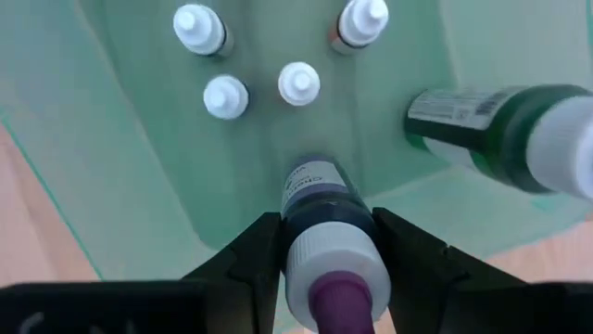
Q1. what's the real distance the round cap at (561,137) to the white cap at (299,84)
A1. Roughly 9.2 cm.

Q2. open gripper how much for the white cap at (299,84)?
A2. Roughly 1.9 cm.

